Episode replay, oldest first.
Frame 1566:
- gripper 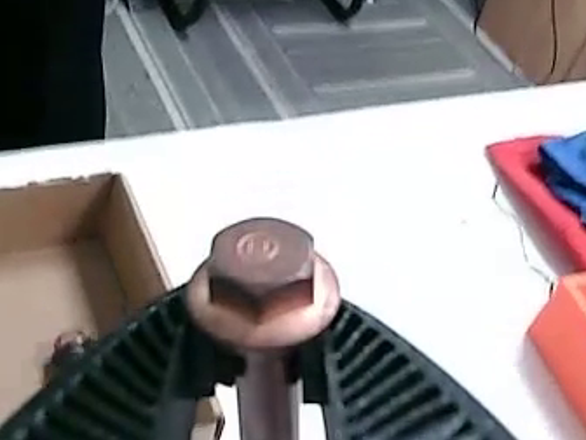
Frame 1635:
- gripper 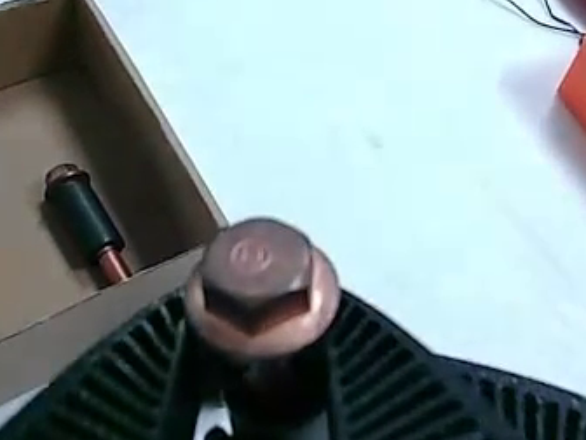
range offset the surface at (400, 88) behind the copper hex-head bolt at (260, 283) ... 30 centimetres
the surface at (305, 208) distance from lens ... 37 centimetres
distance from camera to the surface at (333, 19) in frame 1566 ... 183 centimetres
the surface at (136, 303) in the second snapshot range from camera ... 31 centimetres
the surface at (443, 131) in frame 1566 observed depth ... 58 centimetres
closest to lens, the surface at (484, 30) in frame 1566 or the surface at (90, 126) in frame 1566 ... the surface at (90, 126) in frame 1566
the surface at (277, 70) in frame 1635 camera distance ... 41 centimetres
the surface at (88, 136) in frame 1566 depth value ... 98 centimetres
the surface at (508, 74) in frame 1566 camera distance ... 184 centimetres
